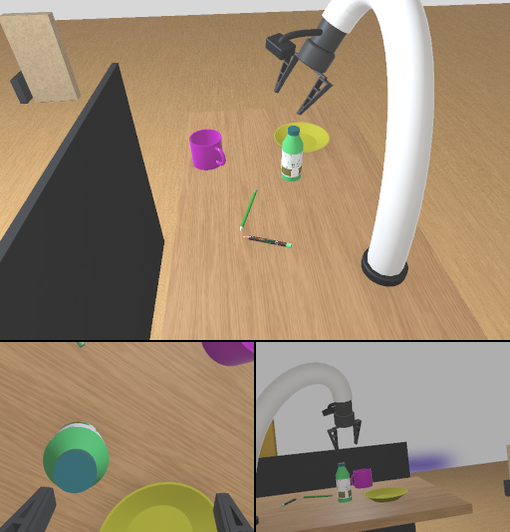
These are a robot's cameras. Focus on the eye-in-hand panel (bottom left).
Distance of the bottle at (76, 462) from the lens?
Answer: About 0.202 m.
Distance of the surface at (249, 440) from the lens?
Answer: About 0.385 m.
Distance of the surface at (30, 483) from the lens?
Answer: About 0.347 m.
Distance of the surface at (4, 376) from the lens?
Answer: About 0.329 m.
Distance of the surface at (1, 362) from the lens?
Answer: About 0.327 m.
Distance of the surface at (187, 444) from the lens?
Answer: About 0.371 m.
